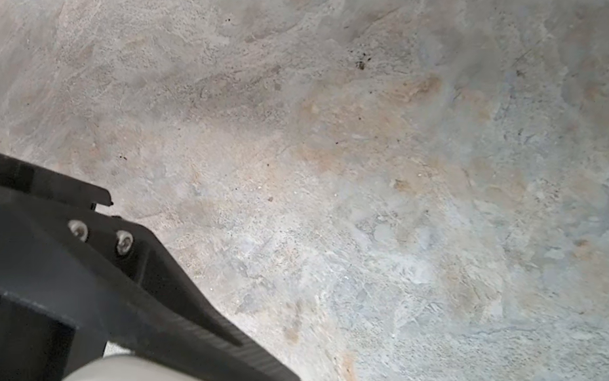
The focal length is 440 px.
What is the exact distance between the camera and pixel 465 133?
12.83 inches

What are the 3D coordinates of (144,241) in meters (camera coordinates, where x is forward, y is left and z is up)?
(0.128, 0.049, -0.015)

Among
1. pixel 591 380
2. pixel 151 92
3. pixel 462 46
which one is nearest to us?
pixel 591 380

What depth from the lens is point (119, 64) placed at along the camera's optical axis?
1.298 feet

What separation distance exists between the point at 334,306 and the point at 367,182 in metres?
0.084

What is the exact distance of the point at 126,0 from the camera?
400mm

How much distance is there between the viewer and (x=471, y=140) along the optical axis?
325mm

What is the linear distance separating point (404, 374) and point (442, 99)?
0.551 feet

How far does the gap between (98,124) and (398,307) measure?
0.969ft

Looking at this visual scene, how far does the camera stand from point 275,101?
14.01 inches

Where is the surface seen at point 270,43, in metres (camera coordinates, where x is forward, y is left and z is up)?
(0.361, 0.030, 0.108)

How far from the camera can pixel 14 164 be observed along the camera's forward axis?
106mm

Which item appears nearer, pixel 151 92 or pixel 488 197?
pixel 488 197

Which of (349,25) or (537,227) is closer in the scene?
(537,227)

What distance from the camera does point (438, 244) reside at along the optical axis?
32.3 centimetres

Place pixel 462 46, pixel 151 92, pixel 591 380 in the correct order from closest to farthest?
pixel 591 380 → pixel 462 46 → pixel 151 92

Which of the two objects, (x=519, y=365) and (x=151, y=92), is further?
(x=151, y=92)

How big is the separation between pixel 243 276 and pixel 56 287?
264 millimetres

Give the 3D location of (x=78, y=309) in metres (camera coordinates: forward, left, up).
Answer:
(0.088, 0.050, -0.025)

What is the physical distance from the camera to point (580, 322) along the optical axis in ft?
1.002

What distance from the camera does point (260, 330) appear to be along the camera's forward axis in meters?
0.342

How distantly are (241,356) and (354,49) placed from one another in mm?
283

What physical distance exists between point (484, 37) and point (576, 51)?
4.5cm
